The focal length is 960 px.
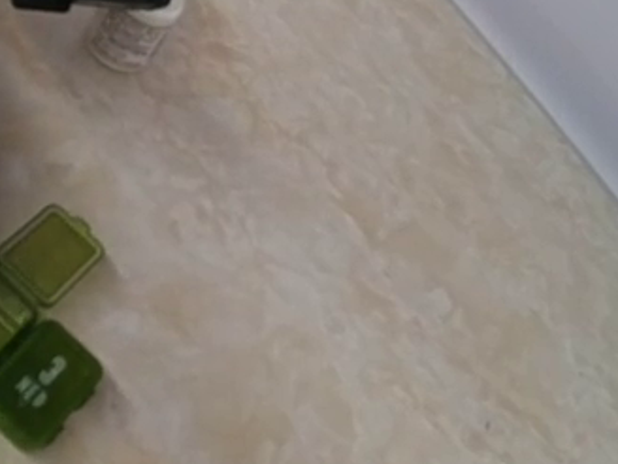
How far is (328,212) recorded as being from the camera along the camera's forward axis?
469 millimetres

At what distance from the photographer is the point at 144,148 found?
16.69 inches

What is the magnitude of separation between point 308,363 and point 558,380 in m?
0.158

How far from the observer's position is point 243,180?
17.66 inches

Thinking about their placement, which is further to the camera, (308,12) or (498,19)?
(498,19)

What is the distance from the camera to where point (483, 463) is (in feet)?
1.438

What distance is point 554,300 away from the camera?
0.532m

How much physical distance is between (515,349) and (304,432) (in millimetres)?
149

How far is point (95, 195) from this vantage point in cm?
39.5

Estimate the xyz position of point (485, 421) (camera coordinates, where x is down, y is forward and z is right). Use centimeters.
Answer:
(9.0, 45.4, 8.4)

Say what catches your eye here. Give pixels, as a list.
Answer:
- small clear vial (130, 40)

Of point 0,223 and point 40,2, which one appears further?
point 0,223

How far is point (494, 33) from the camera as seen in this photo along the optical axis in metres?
0.666

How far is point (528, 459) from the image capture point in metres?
0.456

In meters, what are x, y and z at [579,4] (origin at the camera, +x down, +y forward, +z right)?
(-0.151, 0.631, 0.183)

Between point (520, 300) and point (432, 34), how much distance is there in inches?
7.45

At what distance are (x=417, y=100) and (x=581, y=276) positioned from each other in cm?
14.0
